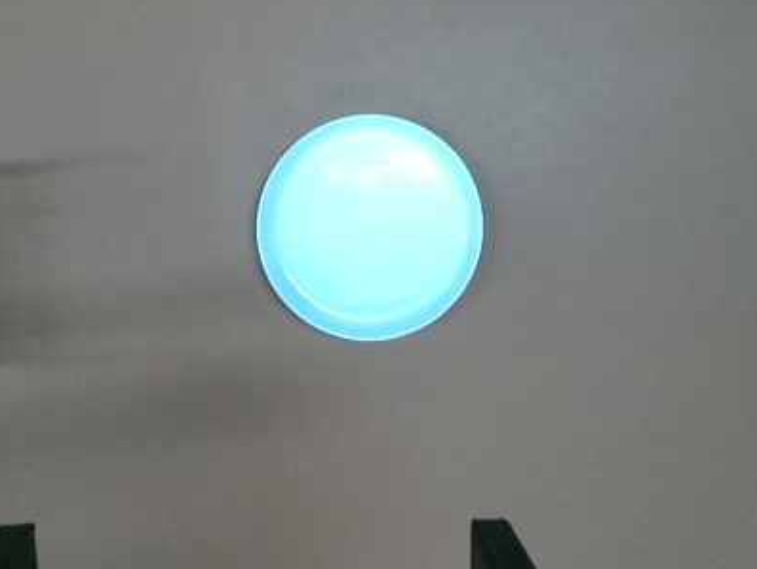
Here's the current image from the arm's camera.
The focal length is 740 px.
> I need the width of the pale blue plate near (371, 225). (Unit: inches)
7.4 inches
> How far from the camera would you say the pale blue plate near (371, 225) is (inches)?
24.1 inches
